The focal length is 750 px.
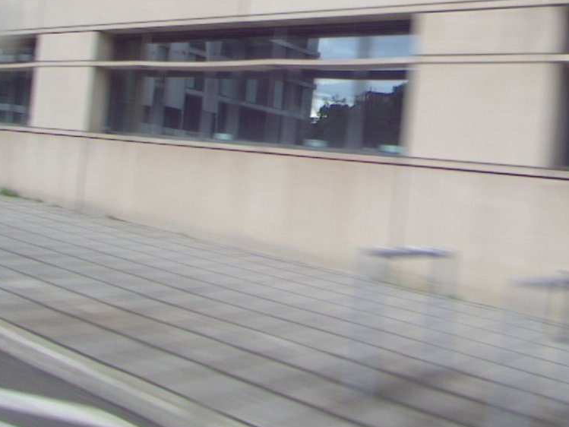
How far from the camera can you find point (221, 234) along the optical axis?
11068mm

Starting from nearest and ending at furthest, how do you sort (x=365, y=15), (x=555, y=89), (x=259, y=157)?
(x=555, y=89)
(x=365, y=15)
(x=259, y=157)

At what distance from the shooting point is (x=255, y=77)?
38.8 feet

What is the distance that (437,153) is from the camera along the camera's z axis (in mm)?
8727

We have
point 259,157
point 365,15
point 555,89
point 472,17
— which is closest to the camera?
point 555,89

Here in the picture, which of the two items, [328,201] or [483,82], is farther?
[328,201]

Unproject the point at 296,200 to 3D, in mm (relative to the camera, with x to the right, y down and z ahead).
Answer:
(178, -170, 10155)

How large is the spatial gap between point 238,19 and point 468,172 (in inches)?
171

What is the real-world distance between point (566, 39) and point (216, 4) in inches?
213

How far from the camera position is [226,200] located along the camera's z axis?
11053 mm

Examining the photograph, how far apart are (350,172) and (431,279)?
1728 mm

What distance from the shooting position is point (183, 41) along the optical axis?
13.3 meters

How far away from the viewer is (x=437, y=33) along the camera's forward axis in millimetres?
8714

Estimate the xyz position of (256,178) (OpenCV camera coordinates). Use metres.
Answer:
(-0.38, -0.47, 10.65)

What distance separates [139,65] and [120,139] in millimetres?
1230

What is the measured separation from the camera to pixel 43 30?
14413 millimetres

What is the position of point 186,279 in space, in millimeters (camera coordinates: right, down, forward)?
(-1036, 676, 8198)

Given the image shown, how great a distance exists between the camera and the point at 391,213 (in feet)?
30.0

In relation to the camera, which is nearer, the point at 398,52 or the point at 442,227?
the point at 442,227

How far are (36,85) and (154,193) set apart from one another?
4016 mm

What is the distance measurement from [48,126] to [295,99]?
550 centimetres

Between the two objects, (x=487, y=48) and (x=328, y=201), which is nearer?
(x=487, y=48)

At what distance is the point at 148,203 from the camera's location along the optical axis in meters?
12.2
